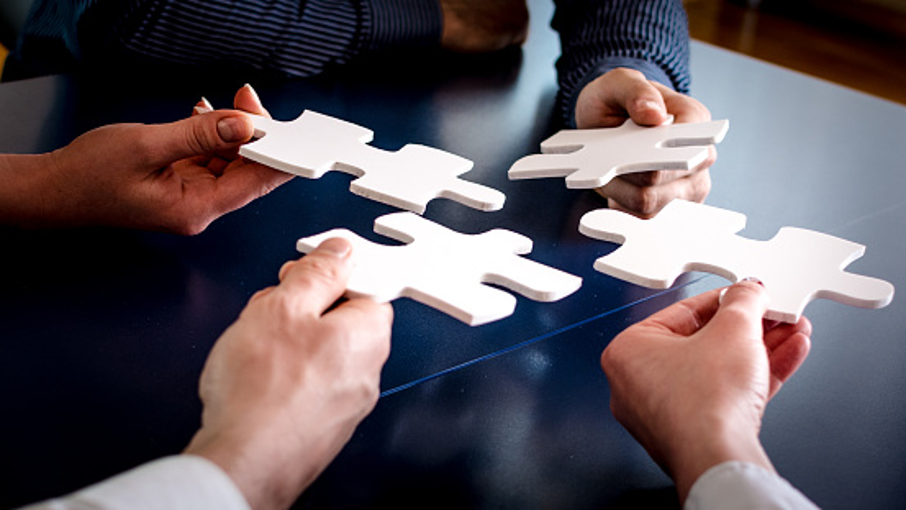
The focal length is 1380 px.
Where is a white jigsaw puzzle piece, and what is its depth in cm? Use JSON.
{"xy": [733, 256], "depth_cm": 82.9}
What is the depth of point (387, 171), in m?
0.87
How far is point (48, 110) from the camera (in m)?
1.05
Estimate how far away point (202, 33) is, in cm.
112.6
